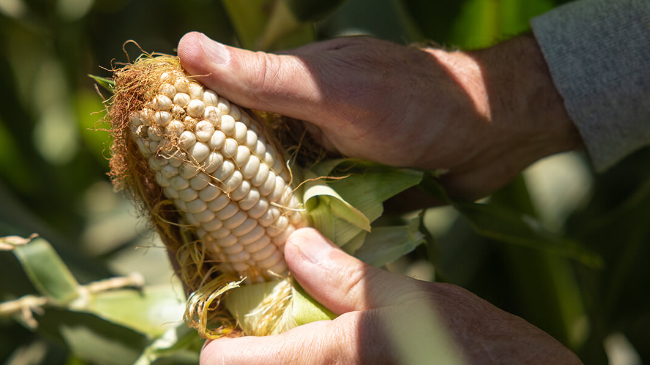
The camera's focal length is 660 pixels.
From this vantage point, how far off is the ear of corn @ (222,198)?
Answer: about 0.312 m
